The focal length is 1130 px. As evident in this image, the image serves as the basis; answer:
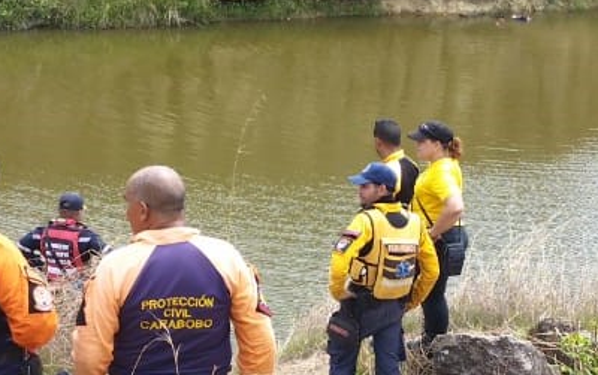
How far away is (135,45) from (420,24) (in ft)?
24.7

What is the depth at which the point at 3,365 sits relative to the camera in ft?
11.1

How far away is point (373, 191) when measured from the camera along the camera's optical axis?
18.3ft

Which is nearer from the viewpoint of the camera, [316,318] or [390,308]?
[390,308]

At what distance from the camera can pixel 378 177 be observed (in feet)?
18.1

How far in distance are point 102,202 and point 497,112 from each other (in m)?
8.00

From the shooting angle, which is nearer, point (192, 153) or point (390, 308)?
point (390, 308)

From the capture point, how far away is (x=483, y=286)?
313 inches

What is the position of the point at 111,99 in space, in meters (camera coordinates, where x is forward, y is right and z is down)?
(19.77, -3.26, -1.52)

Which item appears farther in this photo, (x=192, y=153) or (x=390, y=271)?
(x=192, y=153)

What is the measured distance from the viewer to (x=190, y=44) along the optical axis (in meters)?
25.3

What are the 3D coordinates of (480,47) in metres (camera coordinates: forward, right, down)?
(25.59, 4.08, -3.14)

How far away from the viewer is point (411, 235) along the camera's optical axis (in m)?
5.59

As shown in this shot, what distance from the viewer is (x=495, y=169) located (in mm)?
15283

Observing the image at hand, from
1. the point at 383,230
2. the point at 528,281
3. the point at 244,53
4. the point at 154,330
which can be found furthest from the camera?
the point at 244,53

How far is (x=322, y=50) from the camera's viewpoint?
81.6 ft

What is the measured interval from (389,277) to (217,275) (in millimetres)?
2198

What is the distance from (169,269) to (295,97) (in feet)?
54.9

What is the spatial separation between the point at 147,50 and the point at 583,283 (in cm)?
1757

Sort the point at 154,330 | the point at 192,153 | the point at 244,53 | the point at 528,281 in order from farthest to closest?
the point at 244,53 → the point at 192,153 → the point at 528,281 → the point at 154,330

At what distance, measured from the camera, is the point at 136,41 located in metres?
25.5

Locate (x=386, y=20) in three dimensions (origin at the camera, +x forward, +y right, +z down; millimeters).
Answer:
(28900, 2216, -4212)

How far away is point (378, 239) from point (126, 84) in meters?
16.1
